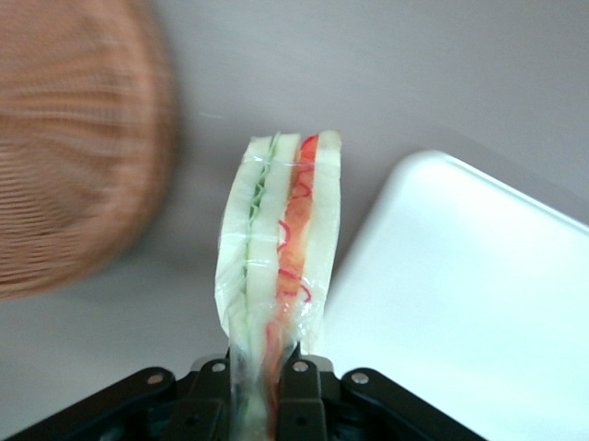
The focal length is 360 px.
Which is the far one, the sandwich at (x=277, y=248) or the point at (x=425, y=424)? The more distant is the sandwich at (x=277, y=248).
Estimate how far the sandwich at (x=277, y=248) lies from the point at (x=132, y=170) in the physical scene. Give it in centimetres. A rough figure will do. About 17 centimetres.
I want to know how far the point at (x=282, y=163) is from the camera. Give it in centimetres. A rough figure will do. 16 centimetres or so.
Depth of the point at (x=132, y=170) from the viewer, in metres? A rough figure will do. 0.26 metres, roughly.
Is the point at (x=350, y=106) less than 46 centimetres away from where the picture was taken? yes
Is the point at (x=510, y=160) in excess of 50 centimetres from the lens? no
